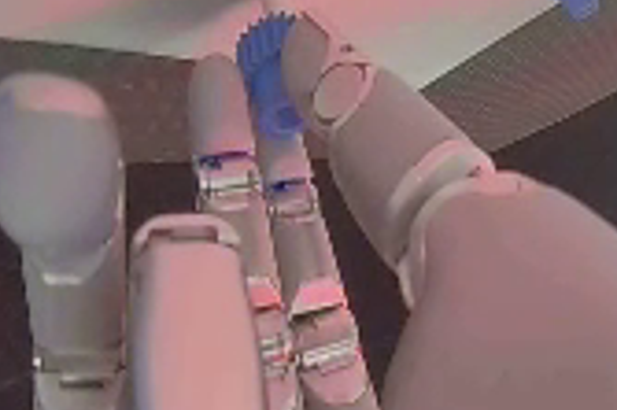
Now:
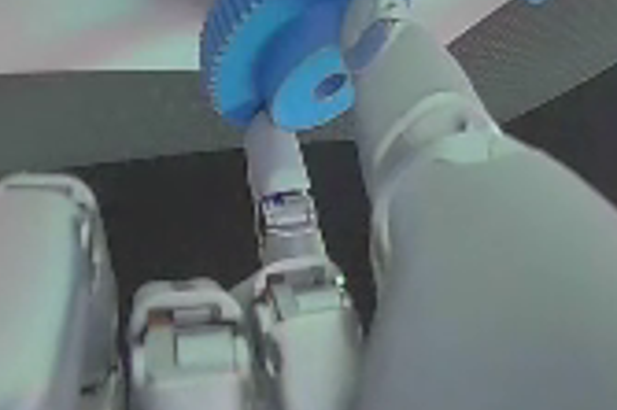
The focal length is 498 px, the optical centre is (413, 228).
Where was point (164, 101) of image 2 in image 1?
[161, 96]
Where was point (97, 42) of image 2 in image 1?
[96, 10]
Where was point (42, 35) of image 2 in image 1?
out of view
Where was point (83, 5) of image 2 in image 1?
out of view
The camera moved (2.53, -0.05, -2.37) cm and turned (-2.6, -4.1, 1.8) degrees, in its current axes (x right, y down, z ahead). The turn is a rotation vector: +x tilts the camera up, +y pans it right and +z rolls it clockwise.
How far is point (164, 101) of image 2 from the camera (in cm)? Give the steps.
In image 1: (161, 96)
Lens distortion: too large to triangulate
Estimated depth ≈ 20.0 cm
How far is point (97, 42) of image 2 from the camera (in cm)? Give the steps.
In image 1: (96, 10)
Lens distortion: too large to triangulate
Estimated depth ≈ 13.9 cm
